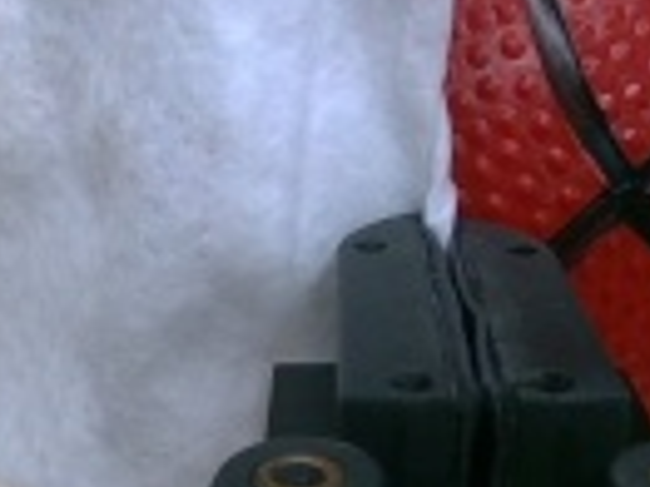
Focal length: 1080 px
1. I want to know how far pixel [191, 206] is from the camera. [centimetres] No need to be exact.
About 10 centimetres
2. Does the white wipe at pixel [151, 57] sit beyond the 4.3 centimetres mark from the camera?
Yes
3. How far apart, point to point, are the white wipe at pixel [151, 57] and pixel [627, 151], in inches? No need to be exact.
About 2 inches
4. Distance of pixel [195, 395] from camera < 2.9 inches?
No
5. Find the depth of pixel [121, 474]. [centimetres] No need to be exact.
About 12 centimetres
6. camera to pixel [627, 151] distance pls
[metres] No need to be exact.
About 0.11 metres
